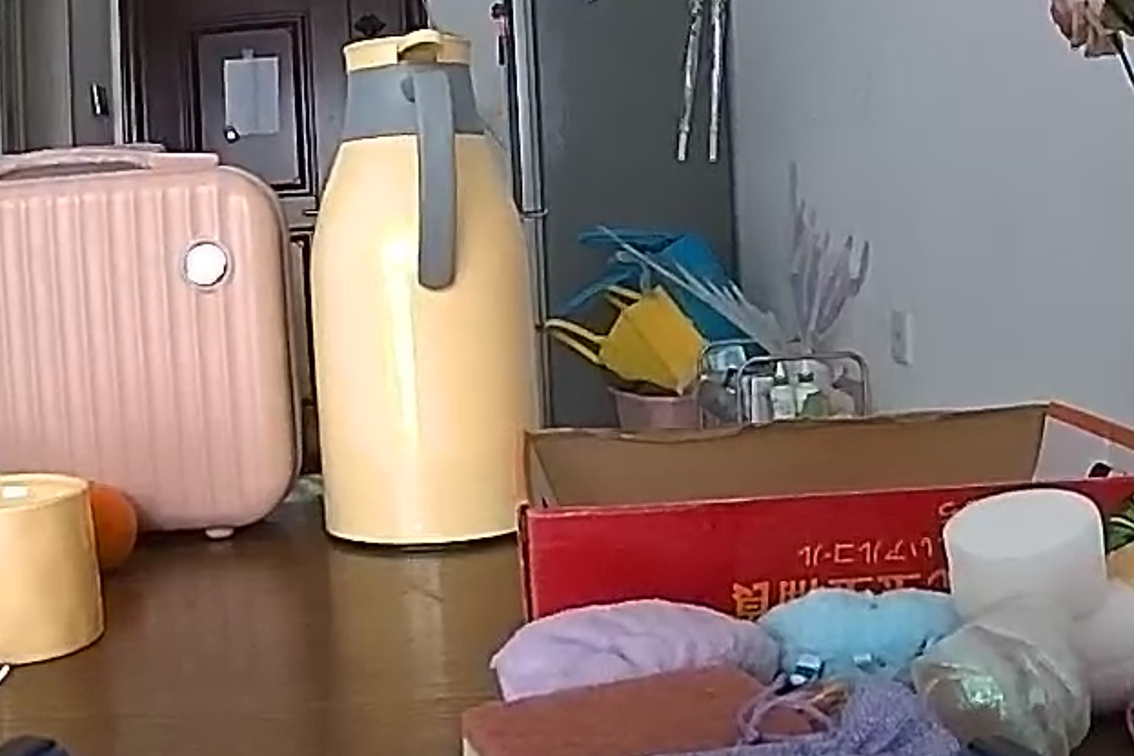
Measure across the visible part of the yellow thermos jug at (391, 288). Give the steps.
Actual size ≈ 13.4 cm
Edge pixels: (311, 292), (529, 282)
Size in the image = sqrt((529 - 311)^2 + (292 - 282)^2) = 218 px
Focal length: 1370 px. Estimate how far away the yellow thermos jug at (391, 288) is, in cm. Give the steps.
Distance = focal length * actual size / size in the image = 1370 * 13.4 / 218 = 84.2 cm
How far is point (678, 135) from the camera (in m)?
3.449
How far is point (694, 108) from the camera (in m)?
3.437
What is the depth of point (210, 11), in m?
5.001
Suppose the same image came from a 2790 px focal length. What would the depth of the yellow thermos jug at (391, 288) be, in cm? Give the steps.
Distance = focal length * actual size / size in the image = 2790 * 13.4 / 218 = 171.5 cm
